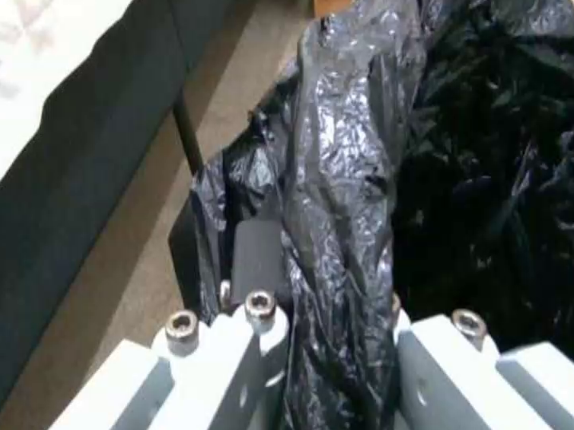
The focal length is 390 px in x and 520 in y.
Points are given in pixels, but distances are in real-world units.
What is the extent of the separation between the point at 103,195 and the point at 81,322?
266mm

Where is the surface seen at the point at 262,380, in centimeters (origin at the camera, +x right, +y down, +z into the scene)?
(-0.6, 2.9, 9.3)

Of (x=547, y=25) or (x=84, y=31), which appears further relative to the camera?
(x=84, y=31)

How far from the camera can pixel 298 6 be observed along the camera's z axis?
47.85 inches

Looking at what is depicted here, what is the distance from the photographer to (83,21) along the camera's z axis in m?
0.292

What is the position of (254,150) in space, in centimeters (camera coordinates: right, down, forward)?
(-1.2, -1.7, 13.5)

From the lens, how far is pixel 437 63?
0.511ft

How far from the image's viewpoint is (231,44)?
113.6 cm

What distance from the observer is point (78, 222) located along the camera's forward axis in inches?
13.76

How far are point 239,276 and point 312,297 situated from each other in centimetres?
2.1

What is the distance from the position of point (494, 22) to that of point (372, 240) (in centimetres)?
10.6

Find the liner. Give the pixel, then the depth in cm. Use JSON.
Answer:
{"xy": [348, 191], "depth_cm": 9.8}

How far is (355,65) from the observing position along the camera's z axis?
0.364 feet

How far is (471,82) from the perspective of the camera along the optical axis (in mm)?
170

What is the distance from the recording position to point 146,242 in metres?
0.661

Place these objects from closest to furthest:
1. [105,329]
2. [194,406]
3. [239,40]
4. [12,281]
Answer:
1. [194,406]
2. [12,281]
3. [105,329]
4. [239,40]

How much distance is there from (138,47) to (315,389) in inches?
17.11
